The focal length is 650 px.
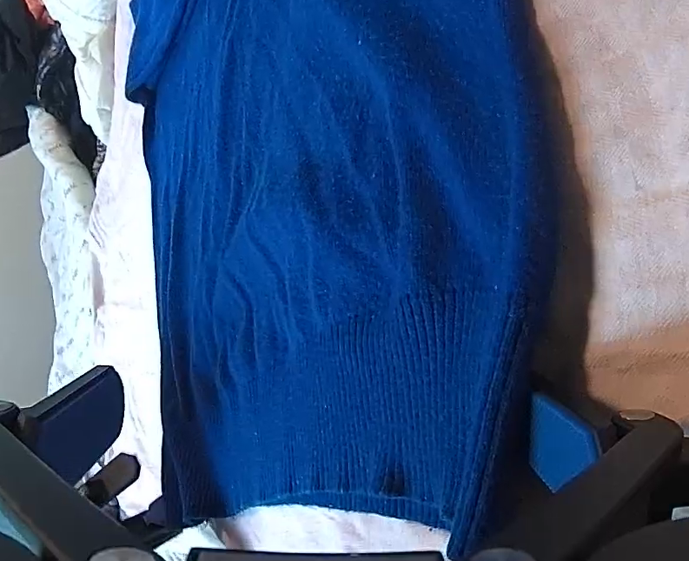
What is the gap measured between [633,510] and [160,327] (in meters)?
0.423

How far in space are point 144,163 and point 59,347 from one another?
0.754 meters

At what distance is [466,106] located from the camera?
167mm

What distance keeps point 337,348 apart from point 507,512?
102 mm

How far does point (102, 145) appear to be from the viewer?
109.3 cm

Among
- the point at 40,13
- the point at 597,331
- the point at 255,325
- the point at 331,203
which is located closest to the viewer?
the point at 597,331

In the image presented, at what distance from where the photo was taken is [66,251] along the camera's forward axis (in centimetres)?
113.5

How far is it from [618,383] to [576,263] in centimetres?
2.9

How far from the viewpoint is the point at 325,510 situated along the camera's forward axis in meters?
0.245

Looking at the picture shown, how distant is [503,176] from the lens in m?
0.153

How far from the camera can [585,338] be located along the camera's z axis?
0.138m

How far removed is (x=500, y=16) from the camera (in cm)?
15.1

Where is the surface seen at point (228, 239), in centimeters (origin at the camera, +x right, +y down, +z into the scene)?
(-6.0, -2.1, 33.5)

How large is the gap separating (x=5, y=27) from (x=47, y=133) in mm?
255

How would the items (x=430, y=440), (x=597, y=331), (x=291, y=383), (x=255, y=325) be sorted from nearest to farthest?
(x=597, y=331) → (x=430, y=440) → (x=291, y=383) → (x=255, y=325)

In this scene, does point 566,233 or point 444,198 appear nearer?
point 566,233

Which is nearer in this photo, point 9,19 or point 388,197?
point 388,197

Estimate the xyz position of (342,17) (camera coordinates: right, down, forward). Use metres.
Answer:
(0.000, -0.095, 0.222)

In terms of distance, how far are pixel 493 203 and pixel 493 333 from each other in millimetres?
33

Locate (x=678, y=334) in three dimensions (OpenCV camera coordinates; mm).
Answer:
(66, 12, 117)

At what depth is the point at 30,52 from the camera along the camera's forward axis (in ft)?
3.643

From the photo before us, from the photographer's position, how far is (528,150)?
141 mm

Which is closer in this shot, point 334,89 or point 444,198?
point 444,198
